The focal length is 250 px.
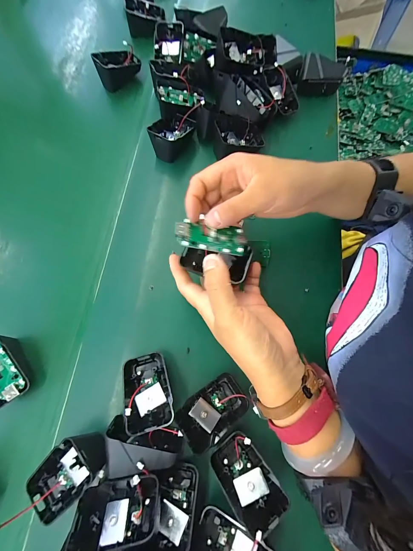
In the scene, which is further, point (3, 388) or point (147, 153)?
point (147, 153)

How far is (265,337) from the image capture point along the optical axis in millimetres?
190

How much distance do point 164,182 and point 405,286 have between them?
293mm

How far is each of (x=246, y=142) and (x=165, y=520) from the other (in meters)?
0.443

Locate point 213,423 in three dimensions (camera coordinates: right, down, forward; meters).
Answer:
(0.007, 0.147, 0.247)

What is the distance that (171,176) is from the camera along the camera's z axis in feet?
1.159

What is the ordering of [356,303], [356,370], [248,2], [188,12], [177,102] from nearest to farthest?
[356,370]
[356,303]
[177,102]
[188,12]
[248,2]

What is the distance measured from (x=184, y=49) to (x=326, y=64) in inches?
8.47

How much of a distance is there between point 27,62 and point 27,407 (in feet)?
2.804

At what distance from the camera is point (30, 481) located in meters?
0.224

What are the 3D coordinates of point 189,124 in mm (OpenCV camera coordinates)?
(-25, -221, 362)

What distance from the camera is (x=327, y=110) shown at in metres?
0.396

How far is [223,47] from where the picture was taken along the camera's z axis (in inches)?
13.15

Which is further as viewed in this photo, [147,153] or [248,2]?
[248,2]

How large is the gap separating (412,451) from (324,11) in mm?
896

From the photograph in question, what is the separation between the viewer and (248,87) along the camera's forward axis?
1.149ft

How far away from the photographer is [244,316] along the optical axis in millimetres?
191

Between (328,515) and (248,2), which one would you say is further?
(248,2)

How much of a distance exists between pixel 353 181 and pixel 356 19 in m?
1.122

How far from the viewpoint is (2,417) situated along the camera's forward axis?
266 millimetres

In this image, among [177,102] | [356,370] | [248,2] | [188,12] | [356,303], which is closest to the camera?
[356,370]

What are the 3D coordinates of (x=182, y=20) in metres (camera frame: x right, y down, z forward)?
(-0.038, -0.408, 0.398)

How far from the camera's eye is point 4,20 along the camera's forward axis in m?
0.590
